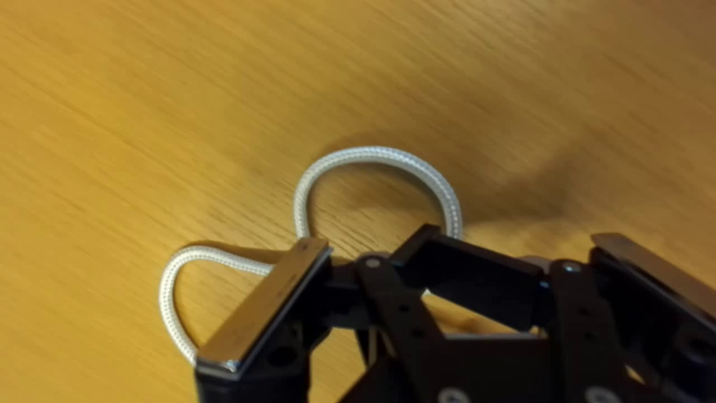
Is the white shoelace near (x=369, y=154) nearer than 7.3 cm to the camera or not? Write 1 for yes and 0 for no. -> 0
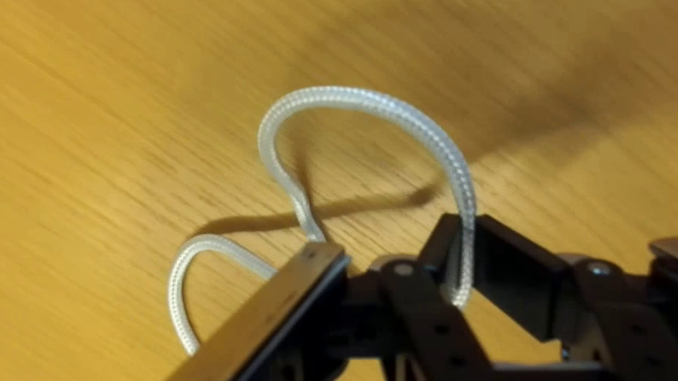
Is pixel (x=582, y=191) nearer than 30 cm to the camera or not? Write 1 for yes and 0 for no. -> 1
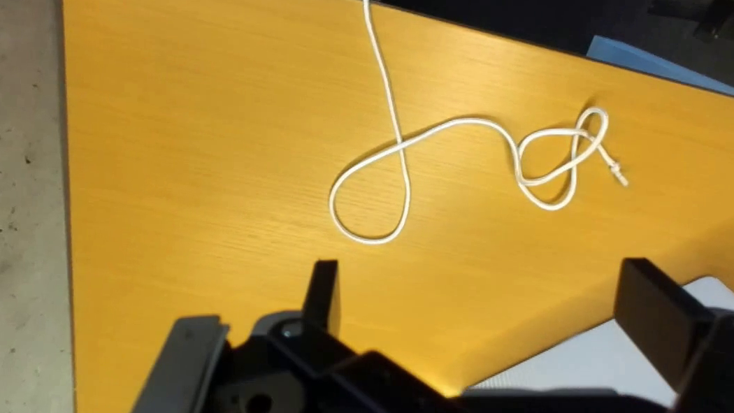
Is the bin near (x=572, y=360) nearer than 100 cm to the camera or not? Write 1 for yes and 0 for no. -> 1
